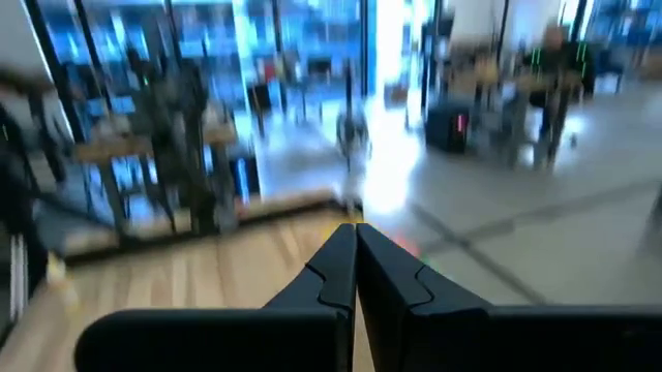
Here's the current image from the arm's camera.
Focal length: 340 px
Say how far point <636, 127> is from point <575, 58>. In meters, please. Approximately 1.93 meters
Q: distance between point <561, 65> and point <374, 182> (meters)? Approximately 1.92 meters
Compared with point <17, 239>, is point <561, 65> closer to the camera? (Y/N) N
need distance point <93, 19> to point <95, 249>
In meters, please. Approximately 3.08 meters
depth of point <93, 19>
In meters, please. Approximately 2.95 meters
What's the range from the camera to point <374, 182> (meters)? Approximately 3.10 meters
